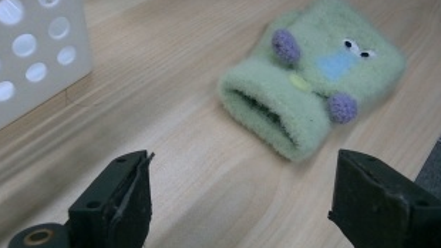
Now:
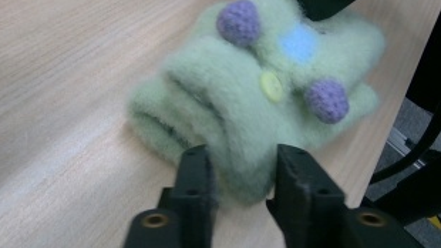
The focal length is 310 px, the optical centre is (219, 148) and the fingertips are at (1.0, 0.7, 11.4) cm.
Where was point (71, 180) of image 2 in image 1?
[178, 138]
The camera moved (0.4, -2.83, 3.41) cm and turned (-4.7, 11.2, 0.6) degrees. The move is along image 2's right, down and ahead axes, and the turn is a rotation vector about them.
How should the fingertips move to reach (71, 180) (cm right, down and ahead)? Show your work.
Match in image 1: (178, 138)
Lens distortion: small
Without the rotation = (178, 138) rotated by (4.7, -11.2, -0.6) degrees = (113, 112)
Shift in y = 112 − 180 = -68 px
Pixels from centre = 112 − 148 = -36 px
Depth = (focal length × move down − pixels from centre × move ahead) / shift = (310 × (-2.83) − (-36) × 3.41) / (-68) = (-877.3 − (-122.76)) / (-68) = -754.54 / (-68) = 11.1 cm
Right of the camera = (x − centre x) × depth / focal length = (71 − 219) × 11.1 / 310 = -5.3 cm
Down from the camera = (y − centre y) × depth / focal length = (180 − 148) × 11.1 / 310 = 1.1 cm
From the fingertips = (right, down, depth) − fingertips = (-5.3, 1.1, 11.1) − (1.0, 0.7, 11.4) = (-6.3, 0.4, -0.3) cm
Would closing now pinch that exact spot? no
